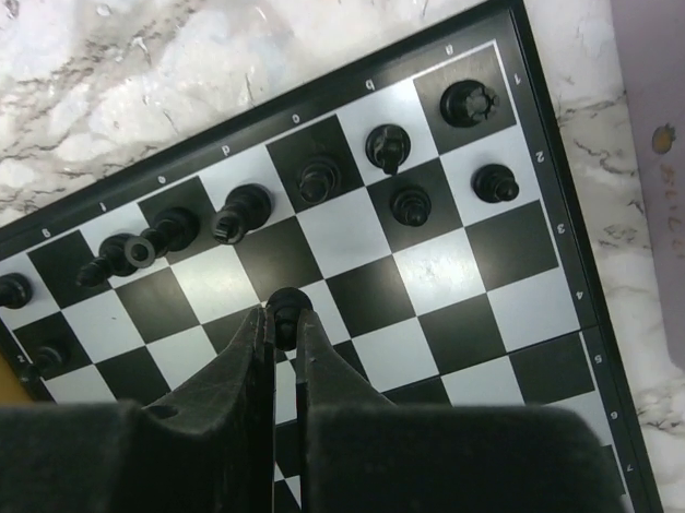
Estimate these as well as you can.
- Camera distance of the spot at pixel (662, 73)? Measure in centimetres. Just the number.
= 17.5
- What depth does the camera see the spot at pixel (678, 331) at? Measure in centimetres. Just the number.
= 22.1
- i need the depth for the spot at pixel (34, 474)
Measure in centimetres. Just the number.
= 2.9
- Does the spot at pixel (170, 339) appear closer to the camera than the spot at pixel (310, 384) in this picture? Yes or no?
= no
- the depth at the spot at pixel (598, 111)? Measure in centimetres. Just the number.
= 20.4
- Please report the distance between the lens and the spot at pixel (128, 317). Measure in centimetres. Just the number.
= 22.0
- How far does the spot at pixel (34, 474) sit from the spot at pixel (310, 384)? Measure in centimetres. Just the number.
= 5.8
